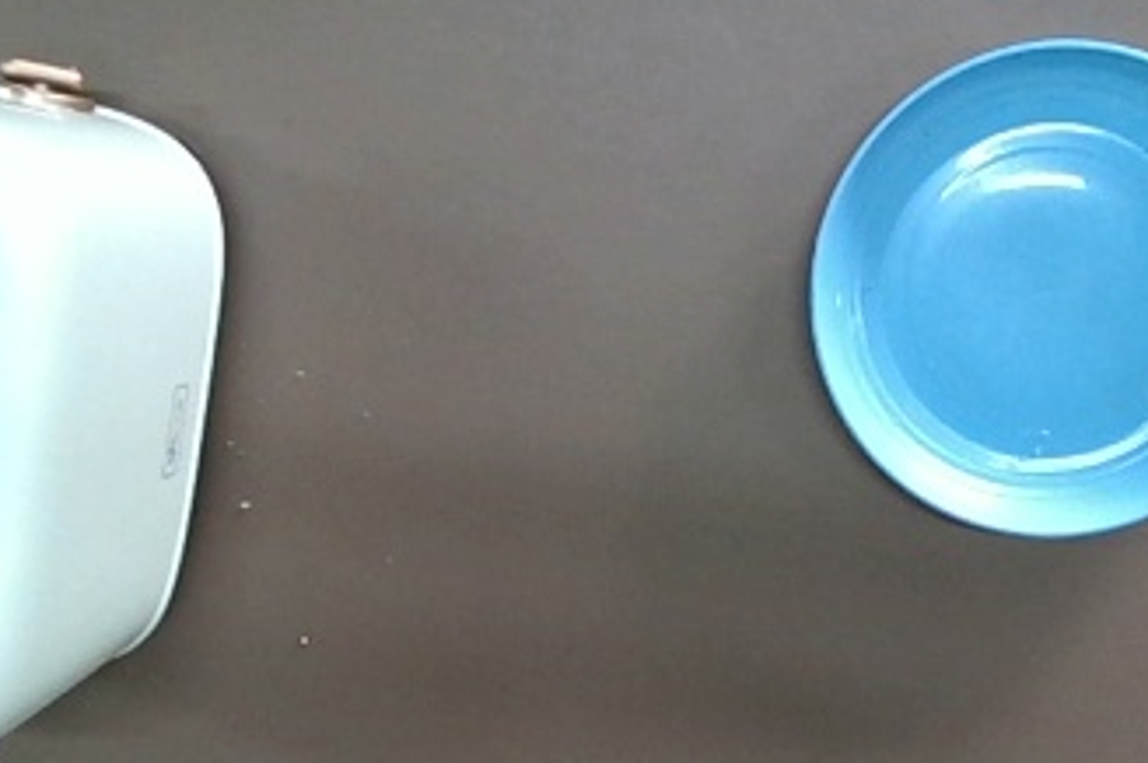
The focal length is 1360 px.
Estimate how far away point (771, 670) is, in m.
0.591
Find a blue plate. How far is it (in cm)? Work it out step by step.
Pixel: (1058, 257)
Opposite edges: (1060, 43), (1060, 533)
Size in pixels = 533 - 43 = 490 px
Actual size ~ 19.6 cm
Depth = focal length * actual size / size in pixels = 1360 * 19.6 / 490 = 54.4 cm
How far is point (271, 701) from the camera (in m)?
0.595
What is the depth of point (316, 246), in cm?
56.4
